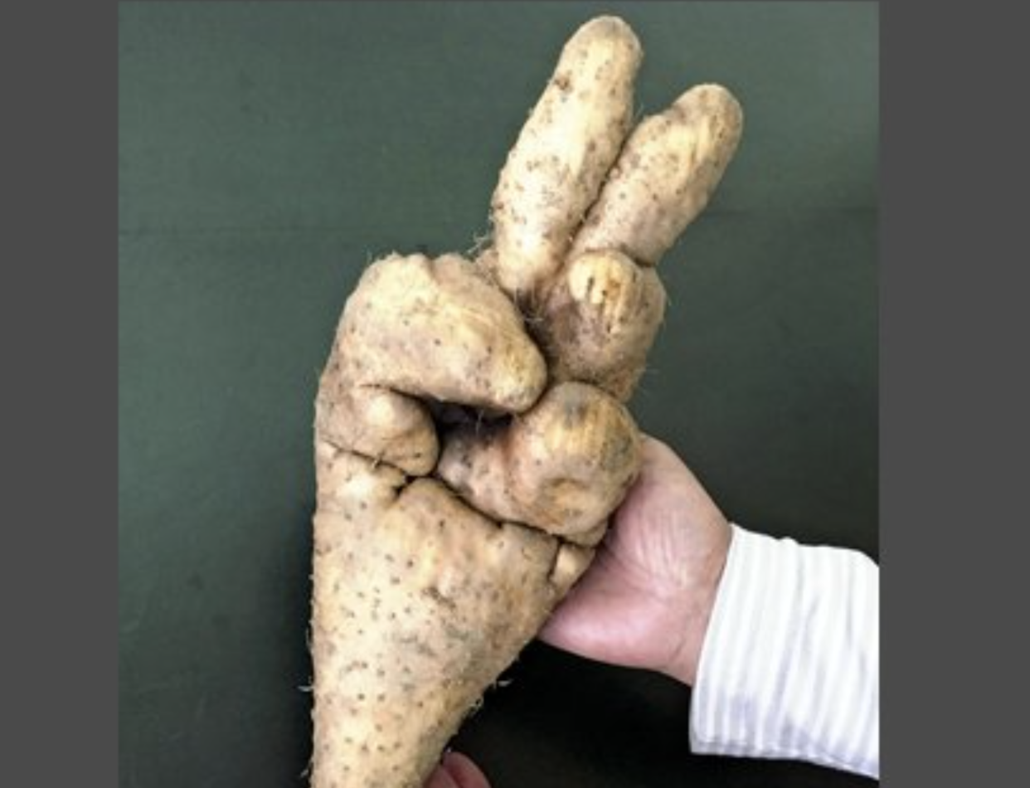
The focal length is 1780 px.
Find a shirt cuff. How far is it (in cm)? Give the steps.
Location: (791, 656)
Edge pixels: (789, 757), (793, 541)
Size in pixels = √((793 − 789)² + (757 − 541)²) = 216 px
Real size ≈ 9.5 cm
Distance from the camera = focal length × real size ÷ size in pixels = 1780 × 9.5 ÷ 216 = 78.3 cm
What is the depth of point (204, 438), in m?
0.86
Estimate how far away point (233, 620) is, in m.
0.83
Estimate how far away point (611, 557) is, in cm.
80.5
